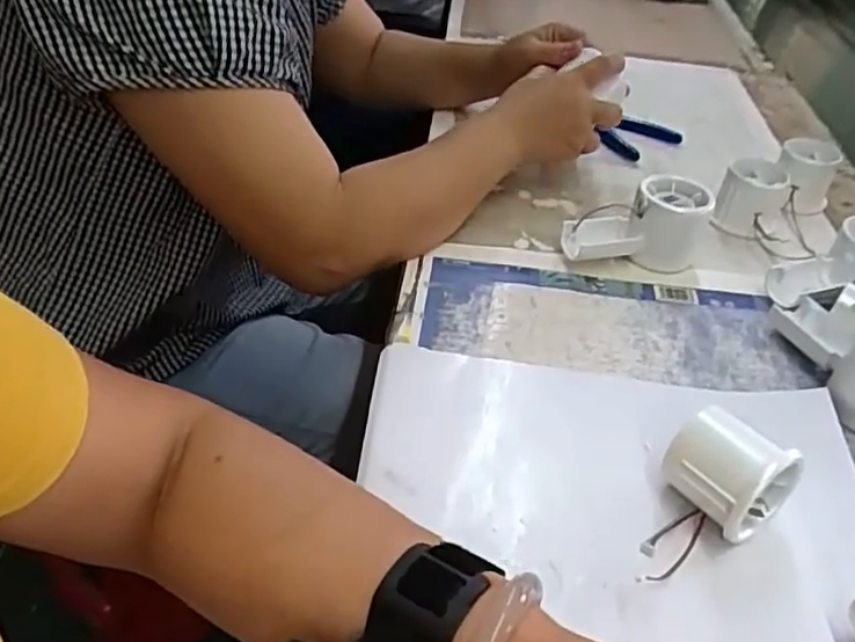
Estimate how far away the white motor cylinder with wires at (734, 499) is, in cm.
36.8
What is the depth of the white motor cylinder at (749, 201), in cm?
61.6
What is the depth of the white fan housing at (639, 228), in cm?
55.0
